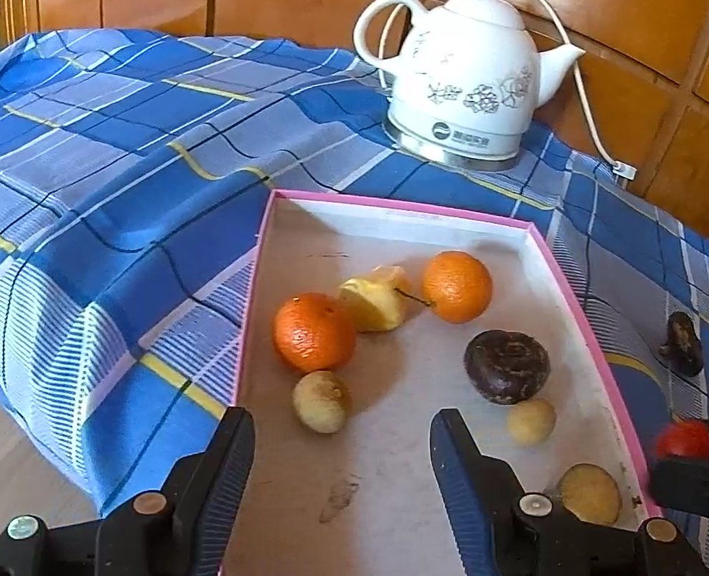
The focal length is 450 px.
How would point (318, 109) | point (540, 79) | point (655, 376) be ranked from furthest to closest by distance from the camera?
point (318, 109)
point (540, 79)
point (655, 376)

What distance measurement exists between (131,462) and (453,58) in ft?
1.298

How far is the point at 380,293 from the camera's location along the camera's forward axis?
0.732ft

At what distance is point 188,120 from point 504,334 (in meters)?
0.371

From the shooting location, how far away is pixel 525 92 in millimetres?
374

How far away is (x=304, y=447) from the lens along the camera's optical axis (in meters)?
0.184

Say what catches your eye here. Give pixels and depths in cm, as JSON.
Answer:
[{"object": "dark round fruit", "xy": [507, 365], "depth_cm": 20.7}, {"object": "white electric kettle", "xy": [463, 87], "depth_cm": 36.8}, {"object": "blue checked cloth", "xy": [92, 174], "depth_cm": 32.2}]

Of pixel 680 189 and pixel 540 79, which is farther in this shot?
pixel 680 189

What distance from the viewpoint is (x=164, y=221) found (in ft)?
0.824

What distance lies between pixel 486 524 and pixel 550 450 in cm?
15.5

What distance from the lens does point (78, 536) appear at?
0.063 m

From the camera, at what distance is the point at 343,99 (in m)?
0.478

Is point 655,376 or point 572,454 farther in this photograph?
point 655,376

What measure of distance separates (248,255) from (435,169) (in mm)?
209

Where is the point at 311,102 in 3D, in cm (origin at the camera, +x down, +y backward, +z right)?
(-20.1, -45.1, -4.5)

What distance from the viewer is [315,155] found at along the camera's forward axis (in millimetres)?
371

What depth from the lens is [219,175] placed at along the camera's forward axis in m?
0.341

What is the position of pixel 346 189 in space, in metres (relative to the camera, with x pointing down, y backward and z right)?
(-0.079, -0.353, -0.006)
